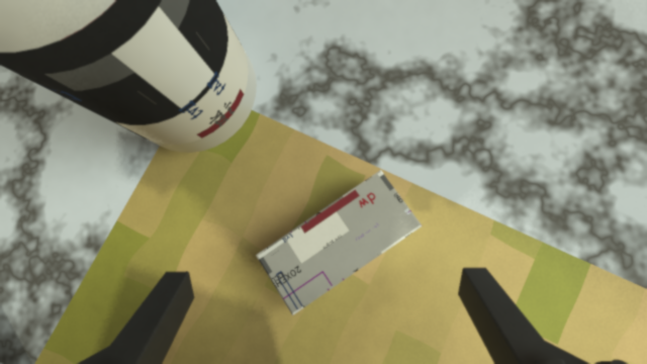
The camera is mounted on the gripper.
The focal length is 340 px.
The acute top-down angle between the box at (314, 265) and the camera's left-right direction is 34°.
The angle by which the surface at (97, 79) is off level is 90°.
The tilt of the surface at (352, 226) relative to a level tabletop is 0°.
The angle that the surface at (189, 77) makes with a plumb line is 0°.
